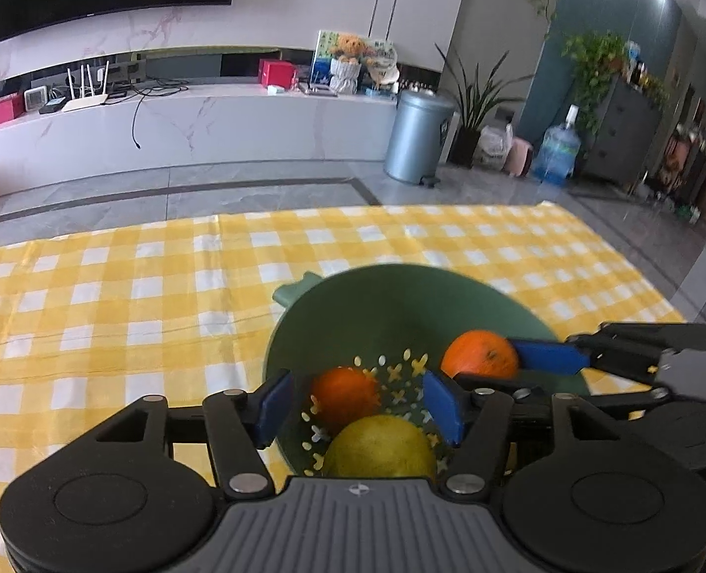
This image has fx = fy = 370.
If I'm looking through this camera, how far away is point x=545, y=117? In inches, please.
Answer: 86.9 in
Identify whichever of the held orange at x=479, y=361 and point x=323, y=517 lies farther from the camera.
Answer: The held orange at x=479, y=361
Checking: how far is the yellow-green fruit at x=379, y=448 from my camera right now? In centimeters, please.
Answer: 17.1 cm
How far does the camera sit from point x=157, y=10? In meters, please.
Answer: 1.064 m
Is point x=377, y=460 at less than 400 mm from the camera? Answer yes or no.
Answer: Yes
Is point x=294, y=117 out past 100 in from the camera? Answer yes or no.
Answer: No
